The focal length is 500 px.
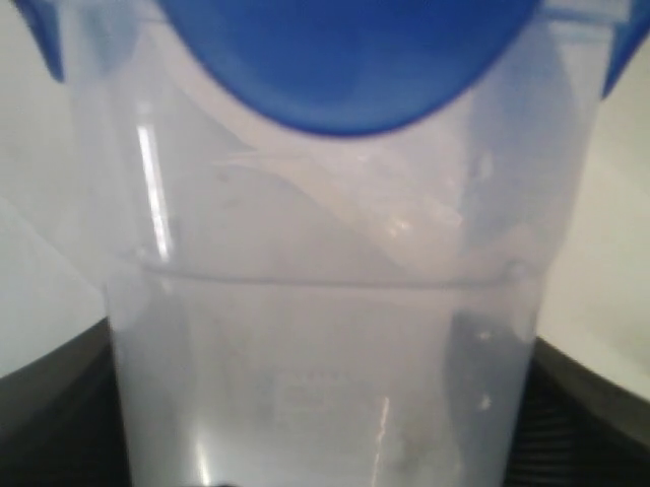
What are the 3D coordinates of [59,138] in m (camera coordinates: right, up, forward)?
(-0.218, 0.068, 0.417)

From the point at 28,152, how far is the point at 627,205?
1.373ft

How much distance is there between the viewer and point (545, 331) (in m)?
0.394

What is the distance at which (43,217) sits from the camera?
407 mm

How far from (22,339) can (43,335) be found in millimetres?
14

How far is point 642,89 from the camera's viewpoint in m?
0.160

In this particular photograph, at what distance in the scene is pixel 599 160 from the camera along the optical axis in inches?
7.81

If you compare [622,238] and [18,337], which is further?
[18,337]

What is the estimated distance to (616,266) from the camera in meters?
0.257

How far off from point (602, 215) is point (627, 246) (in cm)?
2.4

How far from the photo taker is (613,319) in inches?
12.18

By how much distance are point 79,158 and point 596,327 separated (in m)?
0.411

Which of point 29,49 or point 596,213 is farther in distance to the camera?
point 29,49

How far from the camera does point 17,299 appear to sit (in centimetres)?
39.6

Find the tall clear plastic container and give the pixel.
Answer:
[325,354]

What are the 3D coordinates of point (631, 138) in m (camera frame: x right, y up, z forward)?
(0.110, 0.029, 0.180)

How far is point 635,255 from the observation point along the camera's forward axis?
0.240 meters
